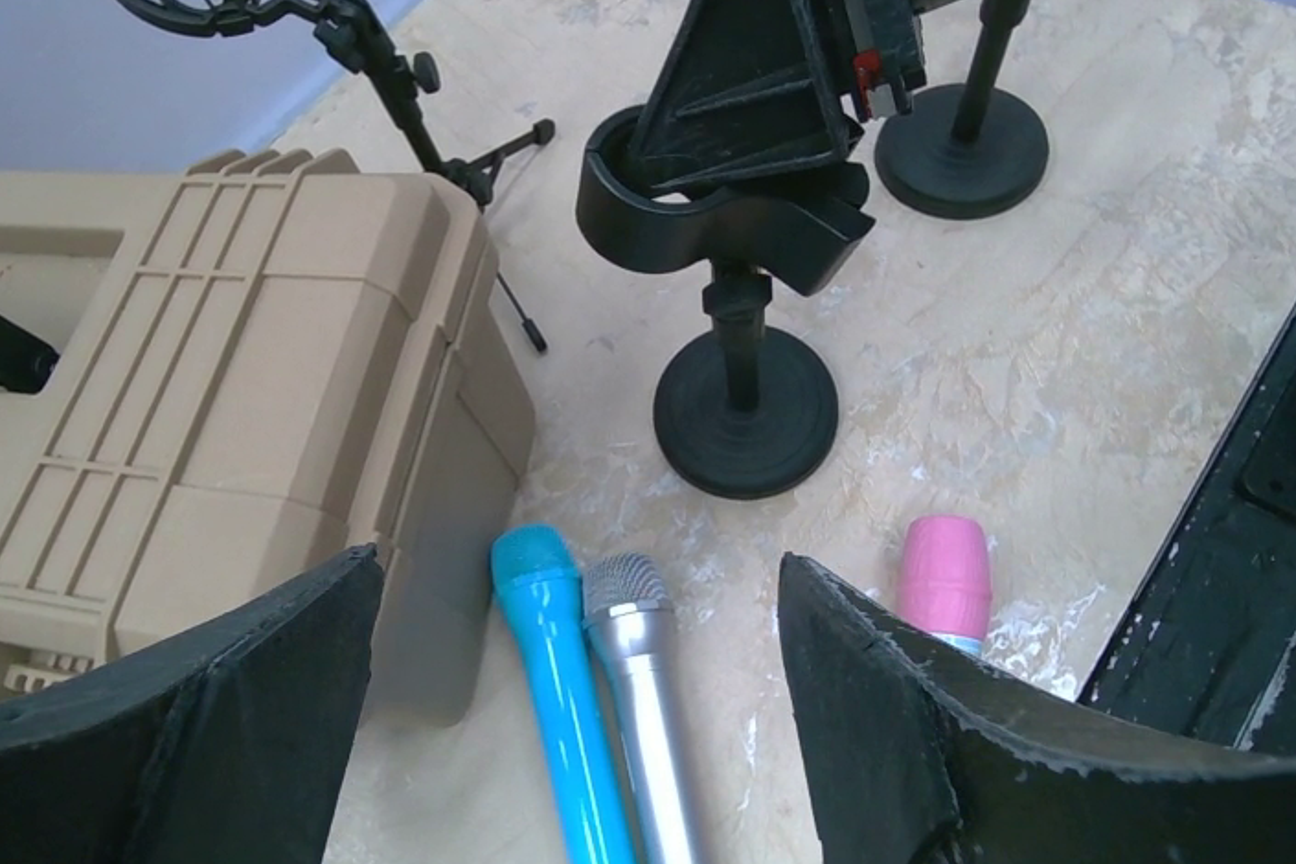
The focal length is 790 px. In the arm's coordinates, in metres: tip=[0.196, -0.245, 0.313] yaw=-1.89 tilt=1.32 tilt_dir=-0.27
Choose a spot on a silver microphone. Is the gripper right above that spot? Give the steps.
Silver microphone: at (629, 611)
Spot straight below the gripper: (711, 742)
Offset right in the image ≈ -0.034 m
Offset up in the image ≈ 0.058 m
Image right, in the arm's axes = (cos(yaw), sin(yaw)) = (cos(-1.89), sin(-1.89)) = (-0.314, -0.949)
Image up, in the arm's axes = (-sin(yaw), cos(yaw)) = (0.949, -0.314)
Move = offset right × image right + offset up × image up = -0.034 × (-0.314, -0.949) + 0.058 × (0.949, -0.314) = (0.066, 0.014) m
New position = tip + move = (0.196, -0.245) + (0.066, 0.014) = (0.262, -0.231) m
Distance to move = √(0.066² + 0.014²) = 0.067 m
Lined up (within 0.02 m)? 0.067 ≥ 0.02, so no
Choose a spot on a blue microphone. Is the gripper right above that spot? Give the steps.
Blue microphone: at (537, 579)
Spot straight below the gripper: (711, 742)
Offset right in the image ≈ -0.082 m
Offset up in the image ≈ 0.076 m
Image right, in the arm's axes = (cos(yaw), sin(yaw)) = (cos(-1.89), sin(-1.89)) = (-0.314, -0.949)
Image up, in the arm's axes = (-sin(yaw), cos(yaw)) = (0.949, -0.314)
Move = offset right × image right + offset up × image up = -0.082 × (-0.314, -0.949) + 0.076 × (0.949, -0.314) = (0.098, 0.054) m
New position = tip + move = (0.196, -0.245) + (0.098, 0.054) = (0.294, -0.191) m
Distance to move = √(0.098² + 0.054²) = 0.112 m
Lined up (within 0.02 m)? 0.112 ≥ 0.02, so no
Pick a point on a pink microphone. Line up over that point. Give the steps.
Pink microphone: at (943, 589)
Spot straight below the gripper: (711, 742)
Offset right in the image ≈ 0.121 m
Offset up in the image ≈ 0.063 m
Image right, in the arm's axes = (cos(yaw), sin(yaw)) = (cos(-1.89), sin(-1.89)) = (-0.314, -0.949)
Image up, in the arm's axes = (-sin(yaw), cos(yaw)) = (0.949, -0.314)
Move = offset right × image right + offset up × image up = 0.121 × (-0.314, -0.949) + 0.063 × (0.949, -0.314) = (0.022, -0.135) m
New position = tip + move = (0.196, -0.245) + (0.022, -0.135) = (0.218, -0.380) m
Distance to move = √(0.022² + (-0.135)²) = 0.137 m
Already lined up (within 0.02 m)? 0.137 ≥ 0.02, so no
